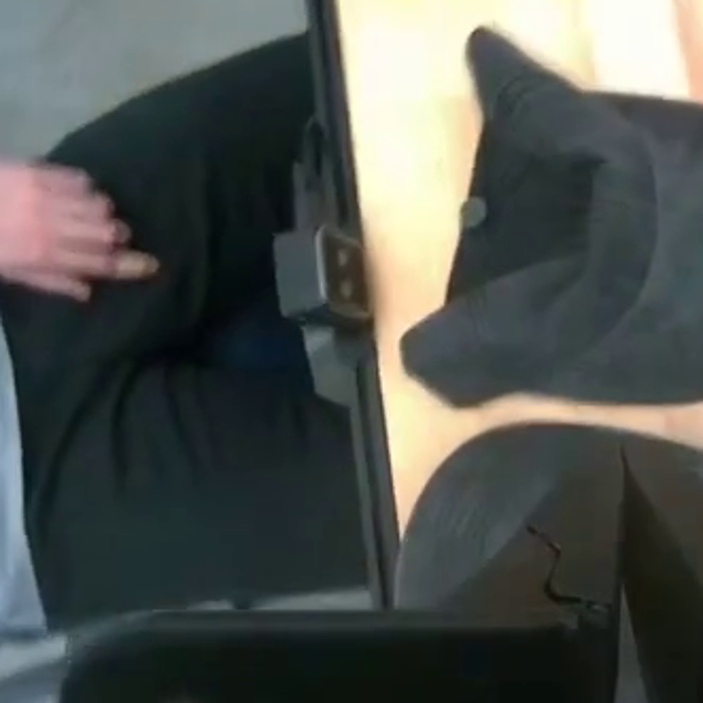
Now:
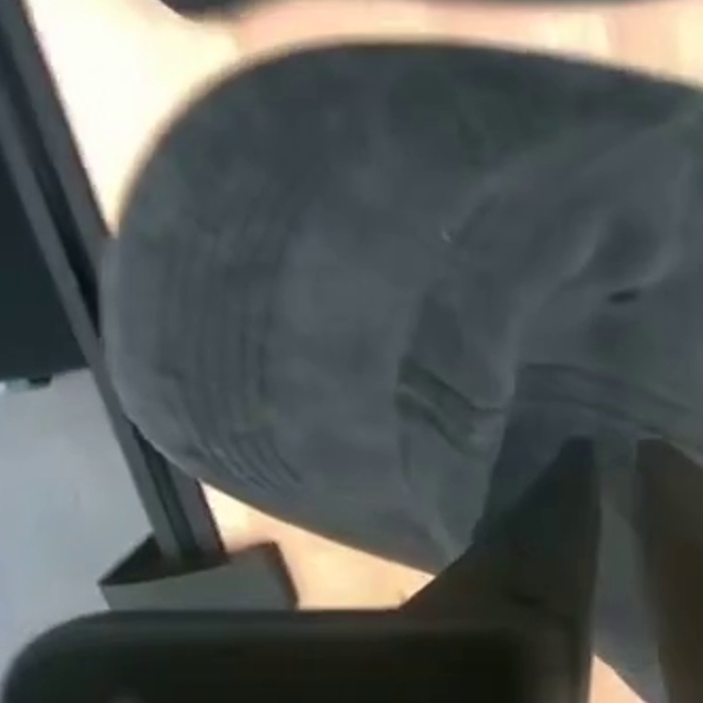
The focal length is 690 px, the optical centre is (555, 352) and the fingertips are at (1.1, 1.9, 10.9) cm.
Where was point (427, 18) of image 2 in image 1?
[567, 412]
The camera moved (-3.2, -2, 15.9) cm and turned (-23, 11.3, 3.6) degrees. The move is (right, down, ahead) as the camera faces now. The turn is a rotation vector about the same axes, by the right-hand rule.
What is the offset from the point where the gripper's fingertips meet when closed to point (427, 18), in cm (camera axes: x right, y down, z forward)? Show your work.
Same point in image 1: (567, 412)
Lens distortion: small
With the camera's turn undone = (567, 412) rotated by (23, -11.3, -3.6) degrees = (420, 129)
Disparity in y = 129 − 18 = 111 px
Pixels from centre = 129 − 352 = -223 px
Depth = (focal length × move down − pixels from centre × move ahead) / disparity = (690 × (-2) − (-223) × 15.9) / 111 = (-1380 − (-3545.7)) / 111 = 2165.7 / 111 = 19.5 cm
Right of the camera = (x − centre x) × depth / focal length = (427 − 555) × 19.5 / 690 = -3.6 cm
Down from the camera = (y − centre y) × depth / focal length = (18 − 352) × 19.5 / 690 = -9.4 cm
From the fingertips = (right, down, depth) − fingertips = (-3.6, -9.4, 19.5) − (1.1, 1.9, 10.9) = (-4.7, -11.3, 8.6) cm
Would the fingertips close on that exact spot? no
